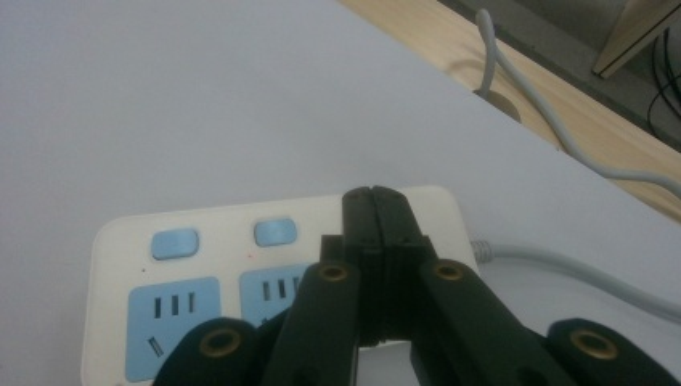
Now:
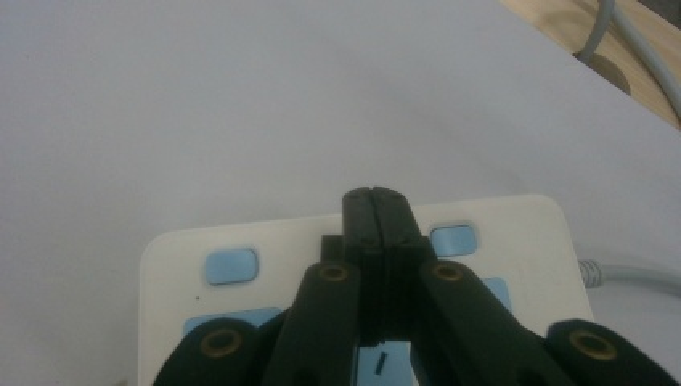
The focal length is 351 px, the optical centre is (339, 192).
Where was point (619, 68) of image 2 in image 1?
[511, 102]
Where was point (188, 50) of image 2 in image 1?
[148, 81]
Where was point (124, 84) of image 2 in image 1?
[88, 107]
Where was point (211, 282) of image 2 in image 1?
[156, 257]
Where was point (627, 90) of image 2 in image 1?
[518, 119]
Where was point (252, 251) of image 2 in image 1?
[194, 231]
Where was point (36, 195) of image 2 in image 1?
out of view
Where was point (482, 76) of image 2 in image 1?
[397, 104]
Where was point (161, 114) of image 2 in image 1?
[120, 131]
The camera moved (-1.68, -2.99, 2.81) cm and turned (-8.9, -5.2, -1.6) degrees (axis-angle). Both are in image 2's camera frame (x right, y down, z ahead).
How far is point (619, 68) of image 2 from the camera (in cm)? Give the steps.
In image 1: (511, 102)
Lens distortion: small
Without the rotation = (511, 102) rotated by (8.9, 5.2, 1.6) degrees = (567, 40)
Parallax in x = 567 - 619 = -52 px
Pixels from centre = 567 - 339 = 228 px
Depth = (focal length × move right - pixels from centre × move ahead) / parallax = (351 × (-1.68) - 228 × 2.81) / (-52) = (-589.68 - 640.68) / (-52) = -1230.36 / (-52) = 23.7 cm
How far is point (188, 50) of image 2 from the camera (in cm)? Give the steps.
In image 1: (148, 81)
Lens distortion: small
Without the rotation = (148, 81) rotated by (8.9, 5.2, 1.6) degrees = (181, 19)
Parallax in y = 19 - 50 = -31 px
Pixels from centre = 19 - 192 = -173 px
Depth = (focal length × move down - pixels from centre × move ahead) / parallax = (351 × (-2.99) - (-173) × 2.81) / (-31) = (-1049.49 - (-486.13)) / (-31) = -563.36 / (-31) = 18.2 cm
